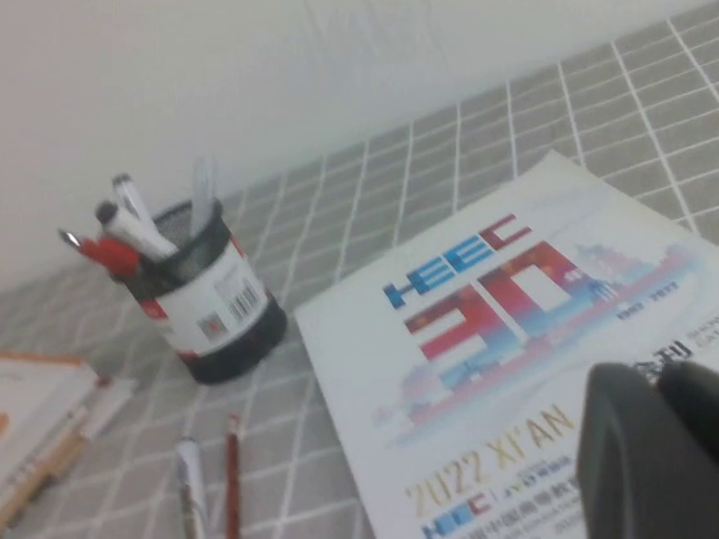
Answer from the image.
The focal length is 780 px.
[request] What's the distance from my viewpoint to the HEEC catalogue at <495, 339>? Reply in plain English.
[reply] Relative to the camera, the HEEC catalogue at <495, 339> sits at a depth of 41.6 cm.
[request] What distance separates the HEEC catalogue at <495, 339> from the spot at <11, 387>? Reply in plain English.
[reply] The Euclidean distance from the HEEC catalogue at <495, 339> to the spot at <11, 387> measures 39.3 cm.
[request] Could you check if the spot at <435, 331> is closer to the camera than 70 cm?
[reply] yep
